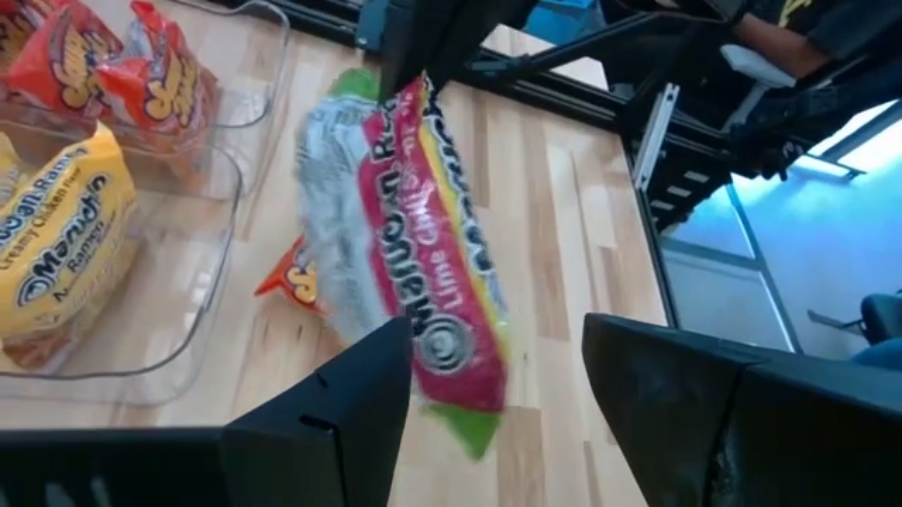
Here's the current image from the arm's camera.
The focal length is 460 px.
Prompt: Which way would a fan aimed from the yellow Creamy Chicken packet near (66, 247) at the red-orange packet near (292, 275) push the air, left or right as seen by the camera?
A) right
B) left
Response: A

Prompt: To tap the red-orange packet near (292, 275) on the edge nearest to the gripper, which edge should the gripper aim for, left or right as seen by the camera?
A) right
B) left
Response: A

Prompt: Would turning the camera right reduce the error in centring the yellow Creamy Chicken packet near (66, 247)?
A) yes
B) no
Response: B

